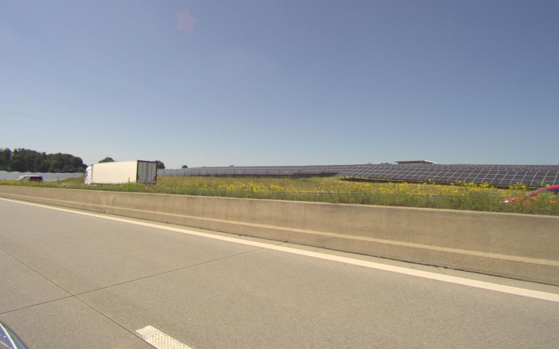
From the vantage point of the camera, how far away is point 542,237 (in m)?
4.65

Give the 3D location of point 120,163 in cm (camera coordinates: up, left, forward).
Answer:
(133, 2064, 4286)

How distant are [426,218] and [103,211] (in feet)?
41.4

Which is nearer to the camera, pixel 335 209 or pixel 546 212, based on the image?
pixel 546 212

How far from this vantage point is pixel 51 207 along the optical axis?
58.1 ft

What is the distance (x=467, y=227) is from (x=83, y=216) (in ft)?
43.0

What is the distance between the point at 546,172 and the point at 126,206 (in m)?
51.6

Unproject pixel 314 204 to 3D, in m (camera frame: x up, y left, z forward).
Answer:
(-0.63, -0.73, 7.09)

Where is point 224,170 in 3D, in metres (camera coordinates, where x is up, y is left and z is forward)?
(0.82, 13.24, 79.68)

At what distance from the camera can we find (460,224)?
533cm

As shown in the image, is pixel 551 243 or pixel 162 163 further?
pixel 162 163

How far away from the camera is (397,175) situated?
55229 mm

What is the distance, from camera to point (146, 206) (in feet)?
38.0

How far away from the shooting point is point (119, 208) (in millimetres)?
12889

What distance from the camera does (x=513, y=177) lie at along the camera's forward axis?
4547 centimetres

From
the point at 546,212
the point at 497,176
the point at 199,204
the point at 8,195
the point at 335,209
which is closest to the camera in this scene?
the point at 546,212

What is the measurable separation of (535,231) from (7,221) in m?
15.1

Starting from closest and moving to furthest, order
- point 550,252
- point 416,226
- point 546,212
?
point 550,252
point 546,212
point 416,226

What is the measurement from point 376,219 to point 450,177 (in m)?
49.3

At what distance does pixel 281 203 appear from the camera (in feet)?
25.3

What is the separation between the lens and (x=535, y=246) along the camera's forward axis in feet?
15.3

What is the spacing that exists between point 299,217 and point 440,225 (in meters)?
2.89
